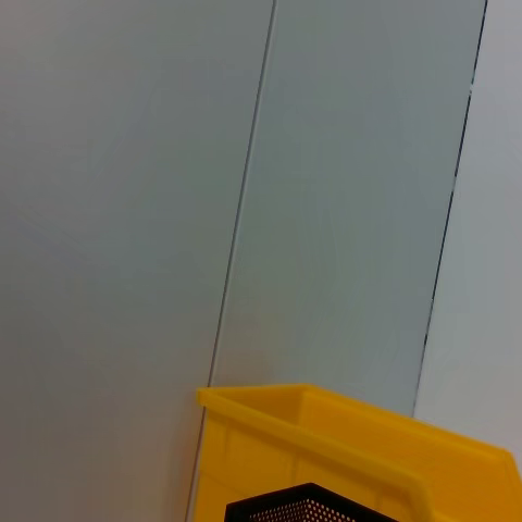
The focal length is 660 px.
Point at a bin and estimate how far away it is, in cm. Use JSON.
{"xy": [358, 435], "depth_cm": 54.6}
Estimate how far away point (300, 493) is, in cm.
36.9
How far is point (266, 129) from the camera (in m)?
0.545
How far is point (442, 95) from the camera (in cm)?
77.4
